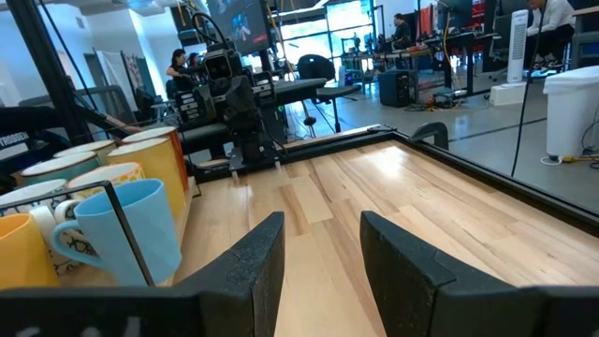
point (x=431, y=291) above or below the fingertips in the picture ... below
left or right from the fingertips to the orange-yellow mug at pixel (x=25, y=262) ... left
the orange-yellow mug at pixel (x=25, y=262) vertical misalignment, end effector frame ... 5.1 inches down
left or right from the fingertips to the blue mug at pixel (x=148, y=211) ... left
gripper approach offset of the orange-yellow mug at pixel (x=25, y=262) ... 5.6 inches
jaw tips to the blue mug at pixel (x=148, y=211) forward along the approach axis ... 6.6 inches
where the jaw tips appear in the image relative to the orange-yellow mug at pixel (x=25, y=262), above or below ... above
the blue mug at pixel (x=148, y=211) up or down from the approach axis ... down
